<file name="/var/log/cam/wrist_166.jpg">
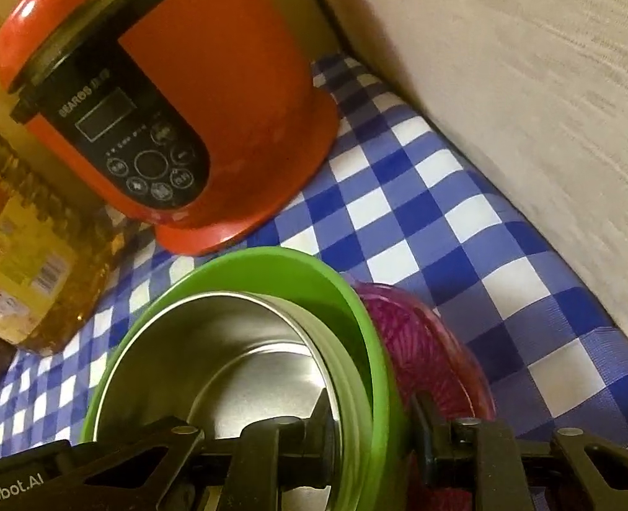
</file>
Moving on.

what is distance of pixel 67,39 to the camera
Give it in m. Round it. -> roughly 0.24 metres
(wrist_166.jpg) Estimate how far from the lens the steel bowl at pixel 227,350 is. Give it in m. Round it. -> roughly 0.18 metres
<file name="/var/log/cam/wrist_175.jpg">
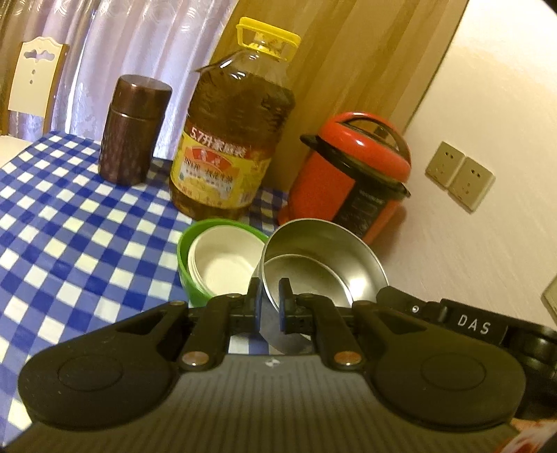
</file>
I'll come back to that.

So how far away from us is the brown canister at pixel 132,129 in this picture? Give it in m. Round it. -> roughly 0.38 metres
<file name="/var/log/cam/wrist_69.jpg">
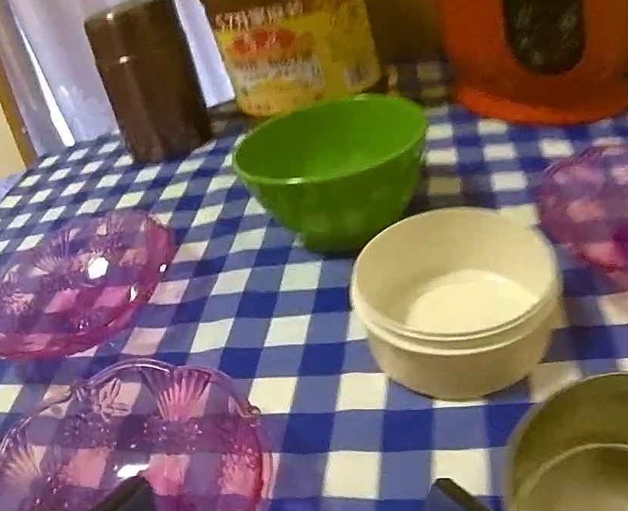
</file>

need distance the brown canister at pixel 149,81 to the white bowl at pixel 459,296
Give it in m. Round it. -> roughly 0.44 metres
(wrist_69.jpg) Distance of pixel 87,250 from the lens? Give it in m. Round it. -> roughly 0.52 metres
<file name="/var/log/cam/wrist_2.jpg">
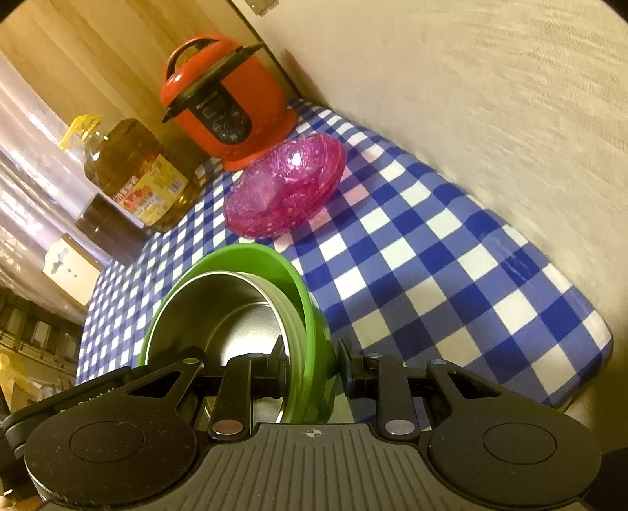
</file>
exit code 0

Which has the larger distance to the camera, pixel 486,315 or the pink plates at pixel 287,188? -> the pink plates at pixel 287,188
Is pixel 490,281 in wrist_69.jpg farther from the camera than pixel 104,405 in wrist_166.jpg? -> yep
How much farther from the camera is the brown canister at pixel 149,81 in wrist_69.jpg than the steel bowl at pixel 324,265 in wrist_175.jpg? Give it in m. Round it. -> 0.39 metres
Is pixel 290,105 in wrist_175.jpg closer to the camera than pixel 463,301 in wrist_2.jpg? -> nope
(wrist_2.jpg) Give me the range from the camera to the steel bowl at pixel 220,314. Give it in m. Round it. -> roughly 0.18 metres
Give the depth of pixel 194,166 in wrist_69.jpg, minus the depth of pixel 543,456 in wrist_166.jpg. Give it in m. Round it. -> 0.55 metres
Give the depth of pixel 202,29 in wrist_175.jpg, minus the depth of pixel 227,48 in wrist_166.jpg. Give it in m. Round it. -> 0.72 metres
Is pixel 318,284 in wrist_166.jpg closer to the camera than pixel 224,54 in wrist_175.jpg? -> yep
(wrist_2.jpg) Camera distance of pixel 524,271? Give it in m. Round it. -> roughly 0.19 metres
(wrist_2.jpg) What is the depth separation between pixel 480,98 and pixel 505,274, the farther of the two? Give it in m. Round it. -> roughly 0.05 metres
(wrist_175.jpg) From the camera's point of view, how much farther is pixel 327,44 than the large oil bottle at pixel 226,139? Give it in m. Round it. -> roughly 0.09 metres
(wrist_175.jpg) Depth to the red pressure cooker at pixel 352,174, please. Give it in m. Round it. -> roughly 0.40 metres
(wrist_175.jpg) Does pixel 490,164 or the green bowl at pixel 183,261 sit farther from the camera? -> pixel 490,164
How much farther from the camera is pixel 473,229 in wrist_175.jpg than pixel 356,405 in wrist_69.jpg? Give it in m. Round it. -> 0.06 metres
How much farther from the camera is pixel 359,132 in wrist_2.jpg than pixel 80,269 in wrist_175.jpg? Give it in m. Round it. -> 0.15 metres
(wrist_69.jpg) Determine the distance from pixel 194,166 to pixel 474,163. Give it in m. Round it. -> roughly 0.30 metres
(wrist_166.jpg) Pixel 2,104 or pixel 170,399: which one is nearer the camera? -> pixel 170,399
